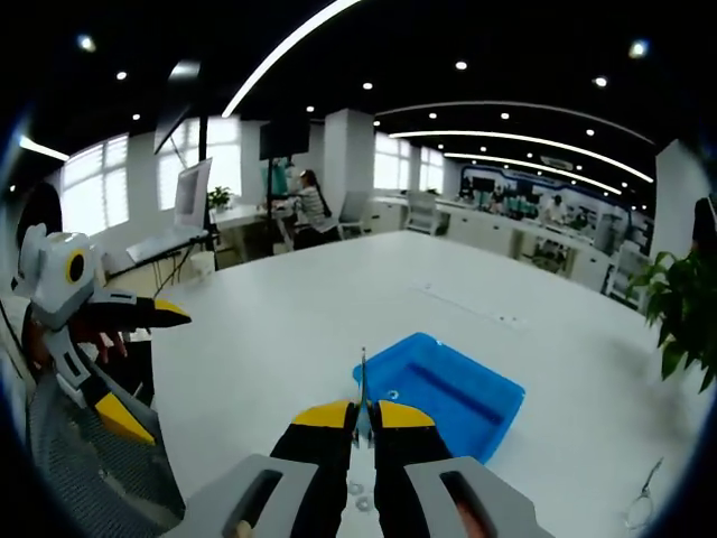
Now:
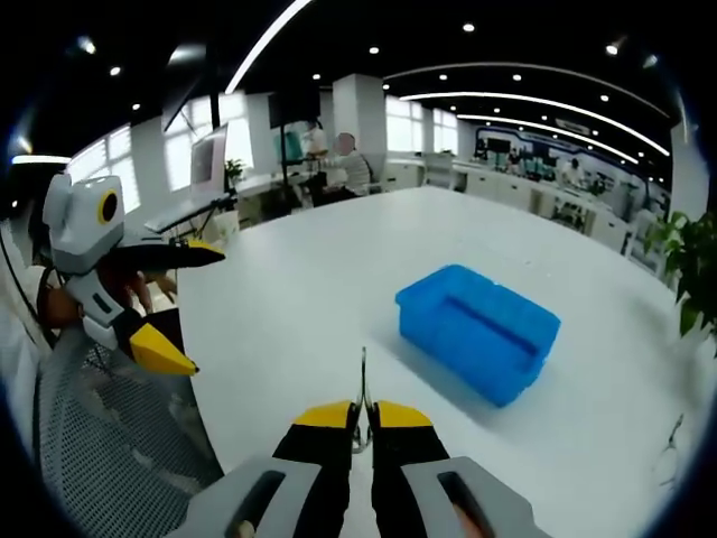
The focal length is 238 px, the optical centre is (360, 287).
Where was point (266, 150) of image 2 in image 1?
[254, 180]
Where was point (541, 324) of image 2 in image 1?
[506, 394]
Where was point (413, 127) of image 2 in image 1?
[401, 164]
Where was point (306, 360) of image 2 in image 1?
[267, 423]
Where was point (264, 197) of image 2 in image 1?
[248, 229]
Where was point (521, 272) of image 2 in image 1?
[494, 330]
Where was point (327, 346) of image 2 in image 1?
[288, 411]
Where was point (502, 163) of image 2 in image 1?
[486, 201]
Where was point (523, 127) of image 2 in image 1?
[508, 165]
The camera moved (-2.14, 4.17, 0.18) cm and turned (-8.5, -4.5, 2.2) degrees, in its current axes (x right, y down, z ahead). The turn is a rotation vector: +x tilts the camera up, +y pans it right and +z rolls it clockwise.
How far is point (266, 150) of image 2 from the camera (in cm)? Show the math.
In image 1: (254, 180)
Lens distortion: too large to triangulate
Depth ≈ 372.0 cm
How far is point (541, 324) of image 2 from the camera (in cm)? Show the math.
In image 1: (506, 394)
Lens distortion: too large to triangulate
Depth ≈ 21.3 cm
